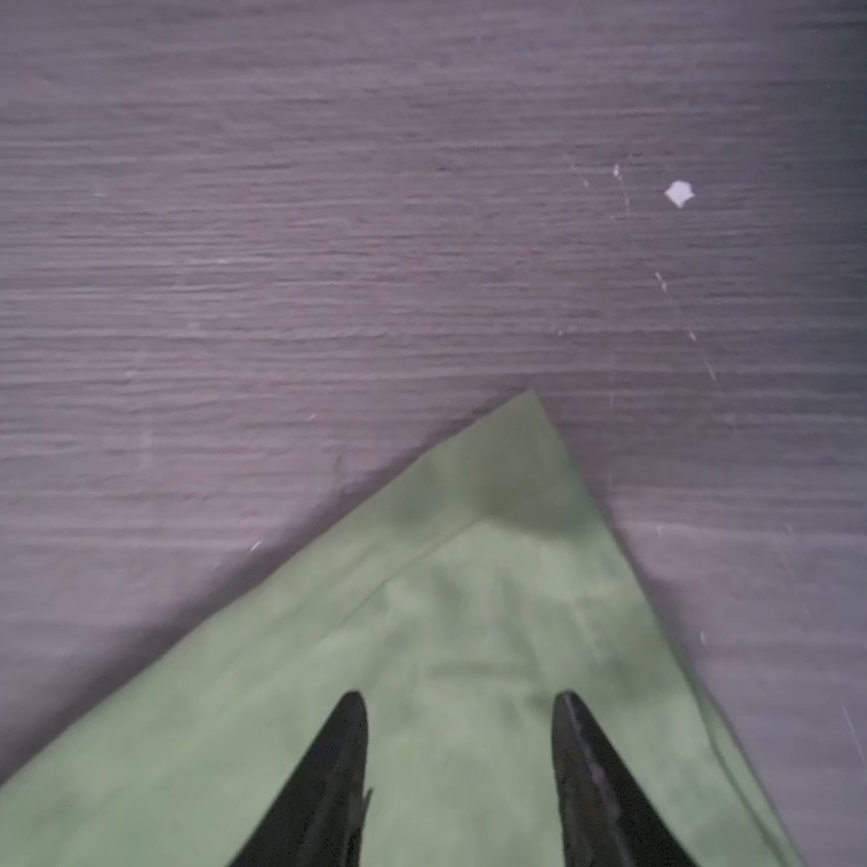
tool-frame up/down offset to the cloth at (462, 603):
down 0.8 inches
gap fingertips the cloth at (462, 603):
2.1 inches
